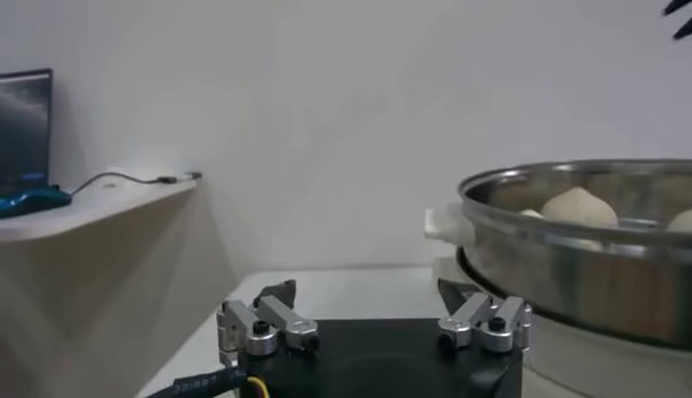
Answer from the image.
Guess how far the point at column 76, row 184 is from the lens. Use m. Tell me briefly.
The point at column 76, row 184 sits about 0.791m away.
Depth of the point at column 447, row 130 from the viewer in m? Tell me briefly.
Approximately 0.661m.
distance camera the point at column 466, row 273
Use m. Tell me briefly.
Estimated at 0.338m.
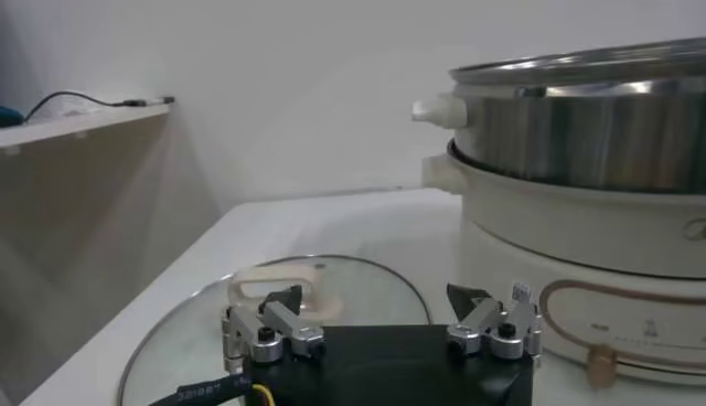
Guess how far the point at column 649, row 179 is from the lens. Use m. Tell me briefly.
The point at column 649, row 179 sits about 0.205m away.
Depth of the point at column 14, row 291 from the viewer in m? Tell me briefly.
Approximately 0.905m.
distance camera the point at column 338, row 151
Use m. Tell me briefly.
Estimated at 0.706m.
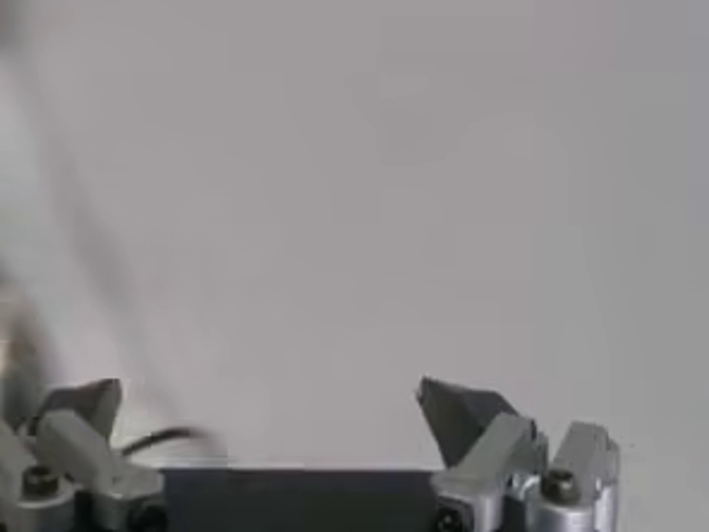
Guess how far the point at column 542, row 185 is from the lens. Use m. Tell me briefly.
The point at column 542, row 185 sits about 0.431m away.
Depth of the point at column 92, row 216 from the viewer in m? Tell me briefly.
Approximately 0.669m.
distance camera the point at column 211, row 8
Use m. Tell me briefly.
Estimated at 0.688m.
